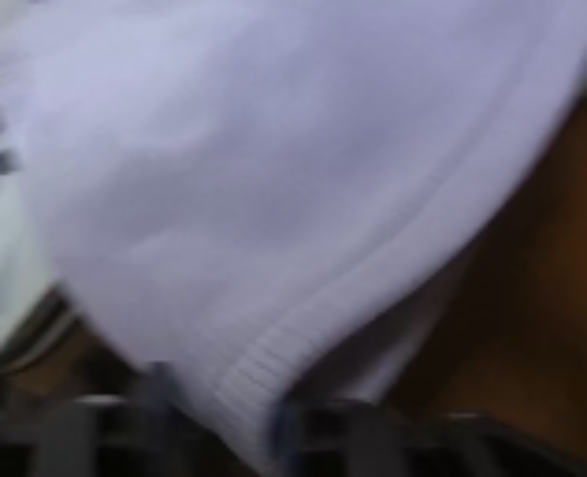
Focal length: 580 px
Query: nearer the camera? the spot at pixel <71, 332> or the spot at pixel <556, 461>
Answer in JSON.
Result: {"estimate": "spot at pixel <556, 461>"}
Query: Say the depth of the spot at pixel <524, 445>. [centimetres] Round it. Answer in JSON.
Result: {"estimate_cm": 8}
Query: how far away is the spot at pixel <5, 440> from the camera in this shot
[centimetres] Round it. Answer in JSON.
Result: {"estimate_cm": 8}
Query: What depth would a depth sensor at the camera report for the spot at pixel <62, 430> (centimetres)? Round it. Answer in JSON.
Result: {"estimate_cm": 9}
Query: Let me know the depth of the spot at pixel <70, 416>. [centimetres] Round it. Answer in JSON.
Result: {"estimate_cm": 9}
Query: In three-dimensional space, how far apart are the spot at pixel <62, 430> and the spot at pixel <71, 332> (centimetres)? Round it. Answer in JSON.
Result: {"estimate_cm": 15}
